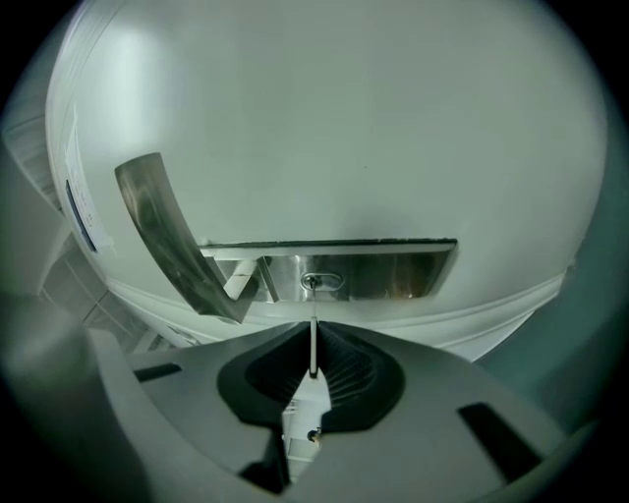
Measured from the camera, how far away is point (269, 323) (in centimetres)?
21.5

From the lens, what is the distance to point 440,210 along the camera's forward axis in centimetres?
9.7

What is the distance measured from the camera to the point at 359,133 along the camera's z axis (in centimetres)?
7.7

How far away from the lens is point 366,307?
16.7 cm

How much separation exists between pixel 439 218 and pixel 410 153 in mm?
59

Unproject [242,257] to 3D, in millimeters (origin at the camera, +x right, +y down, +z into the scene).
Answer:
(-72, 9, 137)

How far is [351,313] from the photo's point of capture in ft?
0.584

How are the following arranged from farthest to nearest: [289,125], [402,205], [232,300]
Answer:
[232,300] → [402,205] → [289,125]

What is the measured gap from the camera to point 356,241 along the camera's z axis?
0.120m

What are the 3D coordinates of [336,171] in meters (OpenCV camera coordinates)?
(0.014, -0.052, 0.092)

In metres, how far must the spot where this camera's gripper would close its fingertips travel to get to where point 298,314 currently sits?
0.095

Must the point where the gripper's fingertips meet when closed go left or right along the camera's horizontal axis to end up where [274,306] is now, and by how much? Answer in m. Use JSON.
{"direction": "left", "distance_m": 0.047}

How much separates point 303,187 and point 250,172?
0.041 metres

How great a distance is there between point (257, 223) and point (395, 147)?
0.390 ft

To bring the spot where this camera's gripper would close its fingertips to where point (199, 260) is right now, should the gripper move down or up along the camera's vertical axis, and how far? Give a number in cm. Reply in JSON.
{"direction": "up", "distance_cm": 4.3}

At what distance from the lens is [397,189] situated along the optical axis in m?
0.094

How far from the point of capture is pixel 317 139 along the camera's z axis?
0.270 feet

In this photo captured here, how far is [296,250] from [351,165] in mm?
79

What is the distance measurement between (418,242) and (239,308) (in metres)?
0.185

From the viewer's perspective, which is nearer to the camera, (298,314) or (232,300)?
(232,300)

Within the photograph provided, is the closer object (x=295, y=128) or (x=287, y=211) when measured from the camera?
(x=295, y=128)

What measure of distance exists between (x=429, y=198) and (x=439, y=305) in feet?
0.515

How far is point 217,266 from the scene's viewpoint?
148 mm

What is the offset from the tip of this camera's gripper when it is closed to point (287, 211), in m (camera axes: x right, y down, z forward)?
(-0.015, -0.082, 0.006)

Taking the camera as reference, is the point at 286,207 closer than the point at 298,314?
Yes

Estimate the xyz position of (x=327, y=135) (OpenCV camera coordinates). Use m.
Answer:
(0.008, -0.072, 0.080)

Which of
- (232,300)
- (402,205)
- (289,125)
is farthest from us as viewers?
(232,300)
